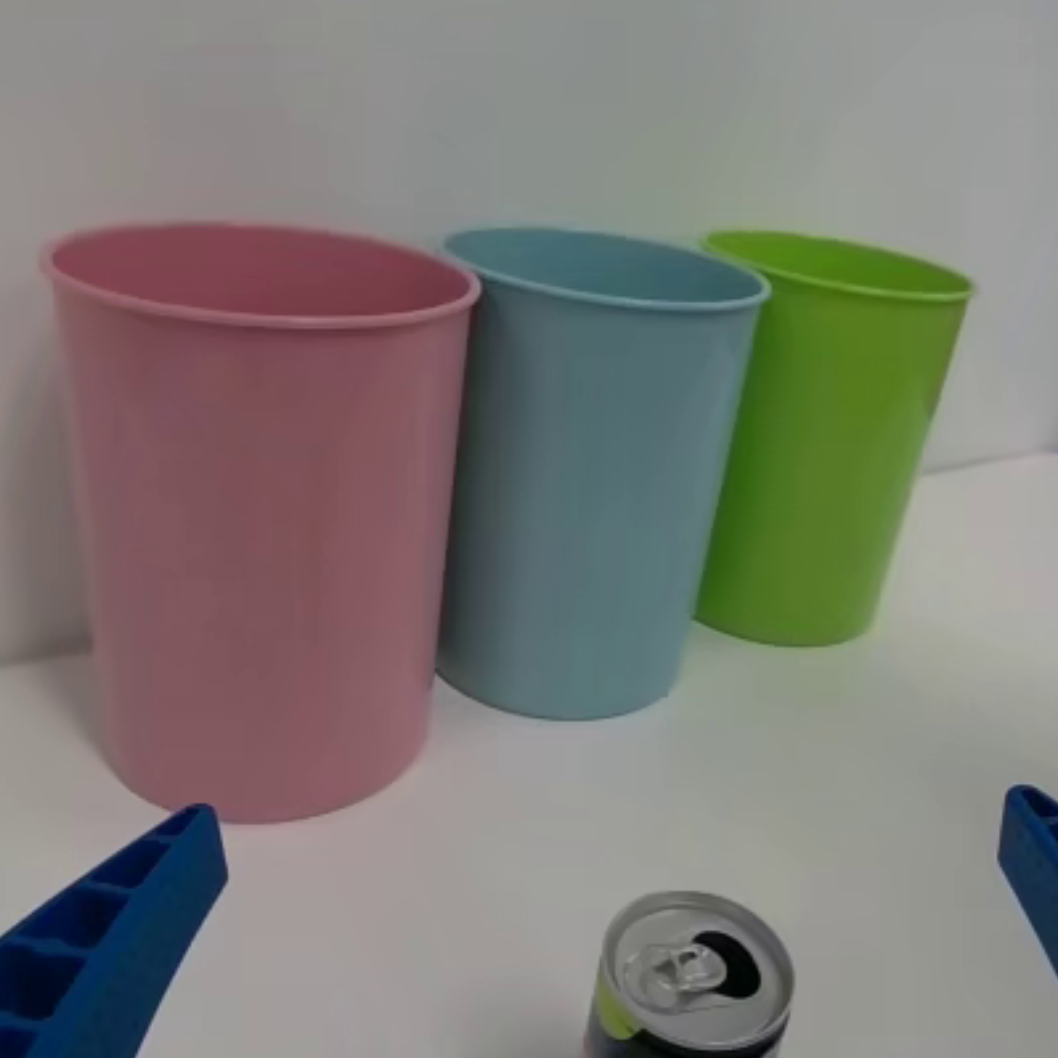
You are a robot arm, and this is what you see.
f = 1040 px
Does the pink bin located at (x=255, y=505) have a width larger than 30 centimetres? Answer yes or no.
No.
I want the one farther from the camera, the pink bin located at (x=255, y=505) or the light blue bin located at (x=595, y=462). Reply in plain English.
The light blue bin is further.
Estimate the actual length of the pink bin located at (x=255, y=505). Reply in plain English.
Best guess, 26.8 centimetres.
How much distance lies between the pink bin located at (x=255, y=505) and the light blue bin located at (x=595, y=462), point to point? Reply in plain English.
Roughly 15.7 centimetres.
